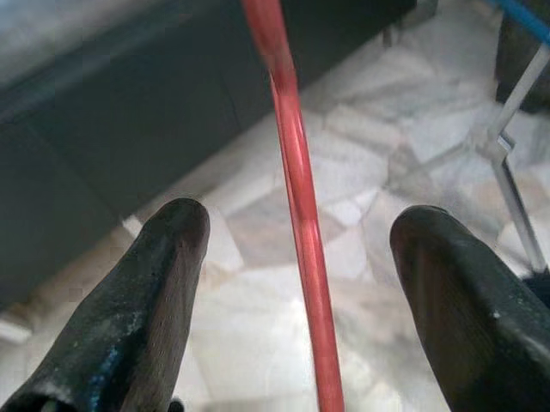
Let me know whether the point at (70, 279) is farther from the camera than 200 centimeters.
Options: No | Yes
No
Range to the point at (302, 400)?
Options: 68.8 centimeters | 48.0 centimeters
68.8 centimeters
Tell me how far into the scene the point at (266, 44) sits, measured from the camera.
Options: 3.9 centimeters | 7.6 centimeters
7.6 centimeters
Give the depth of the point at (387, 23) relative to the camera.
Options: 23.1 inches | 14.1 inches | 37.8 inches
37.8 inches
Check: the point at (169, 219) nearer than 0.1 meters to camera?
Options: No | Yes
Yes
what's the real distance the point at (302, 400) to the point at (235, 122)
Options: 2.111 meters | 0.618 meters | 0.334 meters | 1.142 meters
0.618 meters
